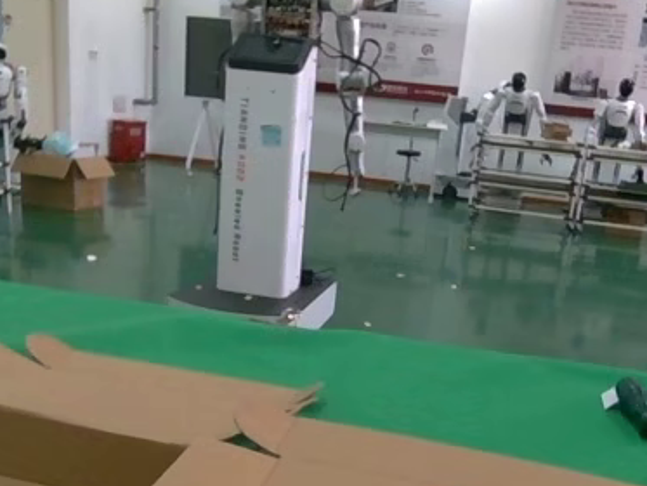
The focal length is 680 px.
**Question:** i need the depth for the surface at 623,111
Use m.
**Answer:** 5.646 meters.

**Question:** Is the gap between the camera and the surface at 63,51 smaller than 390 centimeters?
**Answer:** No.

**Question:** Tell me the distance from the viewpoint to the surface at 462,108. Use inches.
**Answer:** 240.7 inches.

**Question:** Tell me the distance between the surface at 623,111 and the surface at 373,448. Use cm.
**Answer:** 589.2 centimeters.

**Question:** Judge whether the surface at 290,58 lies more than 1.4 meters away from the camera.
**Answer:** Yes.

